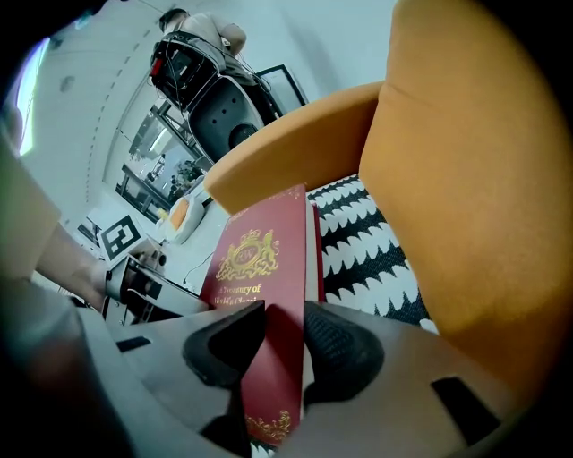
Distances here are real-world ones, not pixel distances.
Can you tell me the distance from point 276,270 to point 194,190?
9.222ft

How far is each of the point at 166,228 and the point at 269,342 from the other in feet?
8.873

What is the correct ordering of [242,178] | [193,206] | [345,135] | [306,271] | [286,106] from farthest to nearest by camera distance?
[193,206]
[286,106]
[242,178]
[345,135]
[306,271]

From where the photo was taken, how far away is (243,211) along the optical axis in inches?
8.38

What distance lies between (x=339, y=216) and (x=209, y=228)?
170.3cm

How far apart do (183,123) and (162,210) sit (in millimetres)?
1508

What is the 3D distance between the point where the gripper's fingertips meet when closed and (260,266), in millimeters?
36

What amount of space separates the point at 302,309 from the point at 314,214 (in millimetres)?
103

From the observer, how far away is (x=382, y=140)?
13.4 cm

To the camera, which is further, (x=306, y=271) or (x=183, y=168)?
(x=183, y=168)

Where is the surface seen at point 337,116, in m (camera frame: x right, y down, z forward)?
(0.095, -0.216, 0.204)

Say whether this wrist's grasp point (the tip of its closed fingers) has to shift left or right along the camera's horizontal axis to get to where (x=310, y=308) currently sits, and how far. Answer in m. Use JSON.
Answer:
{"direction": "right", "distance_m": 0.024}

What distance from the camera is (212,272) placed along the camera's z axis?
0.160m

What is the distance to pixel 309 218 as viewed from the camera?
144 millimetres

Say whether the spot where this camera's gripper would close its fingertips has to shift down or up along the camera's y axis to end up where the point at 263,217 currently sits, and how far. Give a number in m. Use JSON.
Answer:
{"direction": "up", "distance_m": 0.069}

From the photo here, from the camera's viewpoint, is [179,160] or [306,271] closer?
[306,271]

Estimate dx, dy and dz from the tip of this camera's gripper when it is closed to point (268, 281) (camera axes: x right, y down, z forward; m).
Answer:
(-0.011, -0.005, 0.015)

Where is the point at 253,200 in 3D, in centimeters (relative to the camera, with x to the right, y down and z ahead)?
(-8.8, -7.8, 35.0)

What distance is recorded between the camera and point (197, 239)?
156.8 cm

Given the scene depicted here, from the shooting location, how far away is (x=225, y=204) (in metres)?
0.360

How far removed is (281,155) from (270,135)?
0.047 m

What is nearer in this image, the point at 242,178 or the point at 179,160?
the point at 242,178

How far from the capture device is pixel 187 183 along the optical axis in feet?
7.583

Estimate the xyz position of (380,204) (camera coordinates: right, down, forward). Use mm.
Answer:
(128, -36, 164)

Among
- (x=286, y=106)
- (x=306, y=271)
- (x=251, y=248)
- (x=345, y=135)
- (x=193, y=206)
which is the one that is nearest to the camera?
(x=306, y=271)

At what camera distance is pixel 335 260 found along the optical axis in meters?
0.176

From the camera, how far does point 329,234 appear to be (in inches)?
8.13
